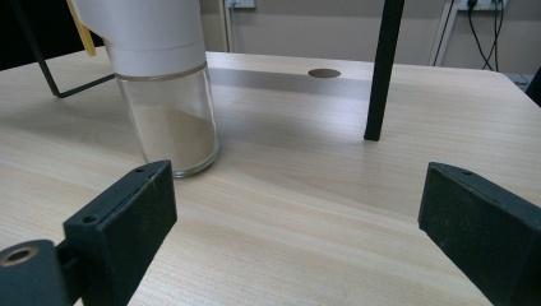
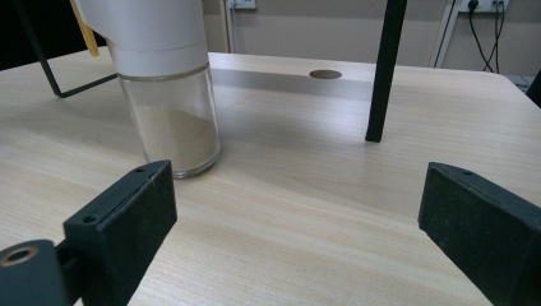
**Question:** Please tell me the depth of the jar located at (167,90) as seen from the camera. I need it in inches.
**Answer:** 8.5 in.

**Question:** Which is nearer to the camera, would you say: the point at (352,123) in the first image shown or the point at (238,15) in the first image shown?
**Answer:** The point at (352,123) in the first image shown.

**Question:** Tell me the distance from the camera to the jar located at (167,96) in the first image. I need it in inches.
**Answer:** 8.6 in.

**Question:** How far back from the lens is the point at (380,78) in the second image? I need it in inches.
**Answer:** 10.5 in.

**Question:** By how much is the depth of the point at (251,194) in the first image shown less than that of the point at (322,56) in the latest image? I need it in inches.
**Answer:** 48.7 in.

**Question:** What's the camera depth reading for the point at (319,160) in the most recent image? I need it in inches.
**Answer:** 11.4 in.

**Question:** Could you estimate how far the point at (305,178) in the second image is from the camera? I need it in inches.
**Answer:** 10.3 in.

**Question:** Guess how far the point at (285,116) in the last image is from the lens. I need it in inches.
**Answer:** 15.0 in.

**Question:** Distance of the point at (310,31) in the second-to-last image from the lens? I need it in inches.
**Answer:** 56.4 in.

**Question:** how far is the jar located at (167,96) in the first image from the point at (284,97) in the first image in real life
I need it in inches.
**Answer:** 9.6 in.

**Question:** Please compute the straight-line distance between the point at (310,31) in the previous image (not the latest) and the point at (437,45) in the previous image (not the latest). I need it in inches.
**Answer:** 23.7 in.

